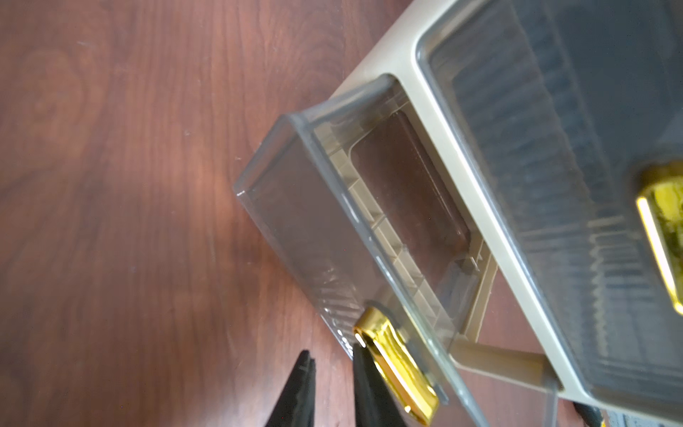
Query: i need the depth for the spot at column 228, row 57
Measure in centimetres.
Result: Roughly 14.1 cm.
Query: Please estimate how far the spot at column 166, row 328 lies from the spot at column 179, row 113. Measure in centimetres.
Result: Looks like 9.5 cm.
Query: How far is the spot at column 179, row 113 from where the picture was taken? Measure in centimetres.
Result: It's 12.0 cm away.
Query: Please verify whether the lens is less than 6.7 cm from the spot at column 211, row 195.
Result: No
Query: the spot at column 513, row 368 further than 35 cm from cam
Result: No
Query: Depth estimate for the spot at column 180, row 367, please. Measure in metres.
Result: Close to 0.101 m.
